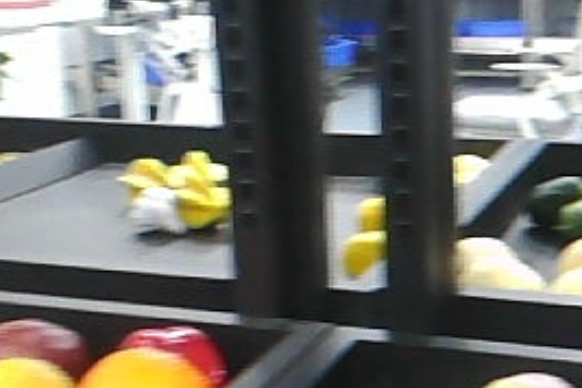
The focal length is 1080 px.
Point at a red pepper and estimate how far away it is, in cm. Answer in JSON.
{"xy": [184, 341], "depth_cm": 84.2}
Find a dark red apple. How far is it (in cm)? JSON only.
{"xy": [29, 336], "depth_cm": 85.2}
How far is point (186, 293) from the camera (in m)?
0.997
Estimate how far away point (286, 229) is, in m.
0.884
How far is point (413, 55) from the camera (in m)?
0.790
